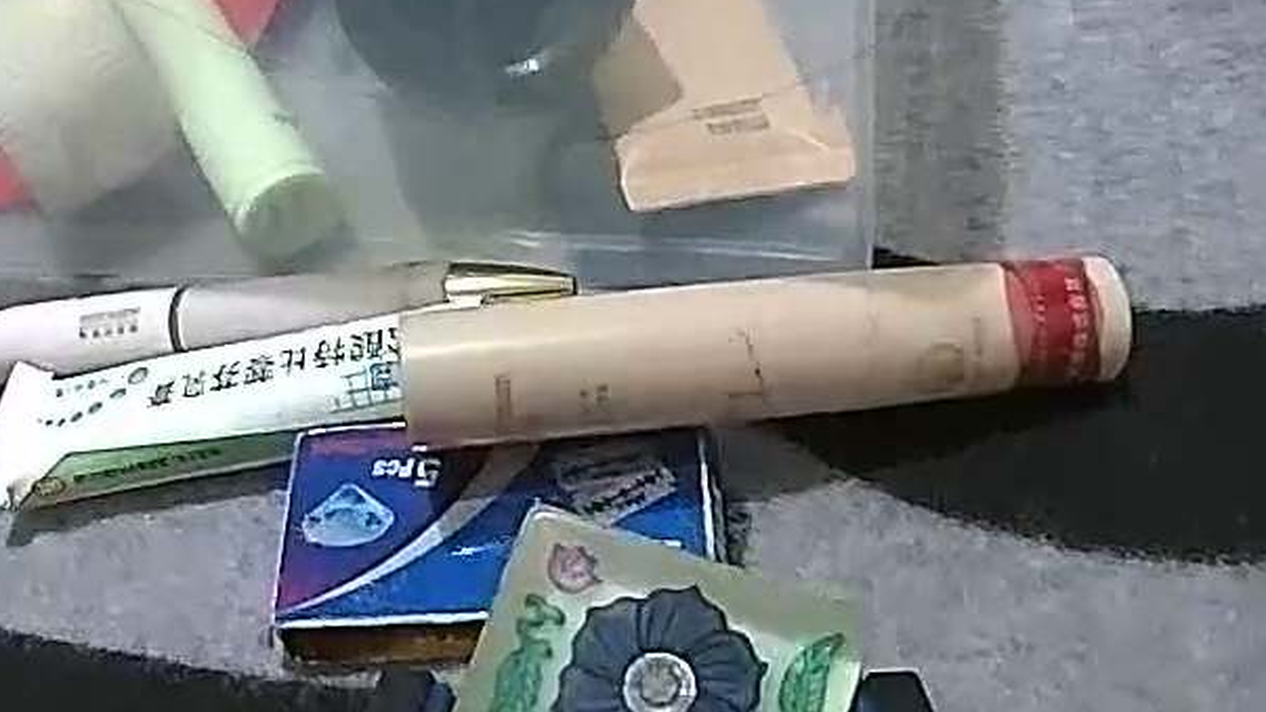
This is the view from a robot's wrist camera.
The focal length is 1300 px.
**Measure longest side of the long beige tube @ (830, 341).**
82 millimetres

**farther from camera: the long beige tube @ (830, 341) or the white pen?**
The white pen

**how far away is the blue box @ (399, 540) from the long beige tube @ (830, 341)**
51 millimetres

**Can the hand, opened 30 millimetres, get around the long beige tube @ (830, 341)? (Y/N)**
Y

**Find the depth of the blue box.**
139 millimetres

